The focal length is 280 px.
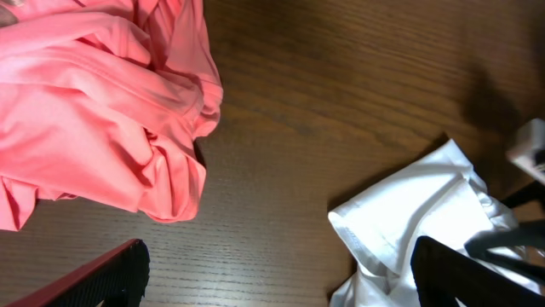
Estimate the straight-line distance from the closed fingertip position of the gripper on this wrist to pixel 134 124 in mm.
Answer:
141

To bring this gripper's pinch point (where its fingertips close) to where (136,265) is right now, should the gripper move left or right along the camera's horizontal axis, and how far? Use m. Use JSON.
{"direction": "left", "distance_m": 0.044}

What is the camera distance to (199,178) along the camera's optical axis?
0.231 meters

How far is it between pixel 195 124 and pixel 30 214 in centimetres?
14.4

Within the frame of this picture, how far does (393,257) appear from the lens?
26.7cm

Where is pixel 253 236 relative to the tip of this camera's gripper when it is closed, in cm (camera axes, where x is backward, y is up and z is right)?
(-15.6, -4.1, -1.8)

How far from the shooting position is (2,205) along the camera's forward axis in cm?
19.5

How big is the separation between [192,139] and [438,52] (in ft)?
0.848

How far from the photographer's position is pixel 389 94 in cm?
27.2

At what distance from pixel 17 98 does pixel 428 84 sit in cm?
34.4

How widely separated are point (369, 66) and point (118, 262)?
0.845 feet

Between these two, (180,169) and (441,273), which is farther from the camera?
(180,169)

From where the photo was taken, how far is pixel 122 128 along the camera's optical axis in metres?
0.185

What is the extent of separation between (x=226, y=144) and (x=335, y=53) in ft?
0.428

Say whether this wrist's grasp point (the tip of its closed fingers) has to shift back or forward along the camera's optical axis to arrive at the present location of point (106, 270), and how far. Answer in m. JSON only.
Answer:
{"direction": "back", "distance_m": 0.022}

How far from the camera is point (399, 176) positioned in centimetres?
27.3

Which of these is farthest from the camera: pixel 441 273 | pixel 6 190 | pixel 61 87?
pixel 6 190

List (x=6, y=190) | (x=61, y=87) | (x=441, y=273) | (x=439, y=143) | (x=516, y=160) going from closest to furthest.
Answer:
(x=441, y=273)
(x=61, y=87)
(x=6, y=190)
(x=516, y=160)
(x=439, y=143)

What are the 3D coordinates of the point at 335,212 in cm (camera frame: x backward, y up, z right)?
(-26.1, -5.6, 5.8)

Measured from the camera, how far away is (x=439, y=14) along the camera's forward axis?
0.914 ft

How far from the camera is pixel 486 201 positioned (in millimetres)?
281

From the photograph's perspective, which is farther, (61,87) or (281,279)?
(281,279)

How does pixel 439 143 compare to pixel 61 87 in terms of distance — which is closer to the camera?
pixel 61 87

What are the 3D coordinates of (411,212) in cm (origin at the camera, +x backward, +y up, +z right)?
(-27.1, -5.8, 13.5)

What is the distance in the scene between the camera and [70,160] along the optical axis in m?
0.184

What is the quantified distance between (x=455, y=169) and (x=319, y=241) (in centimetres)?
15.9

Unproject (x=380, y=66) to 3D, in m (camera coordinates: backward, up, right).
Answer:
(-0.267, 0.085, 0.103)
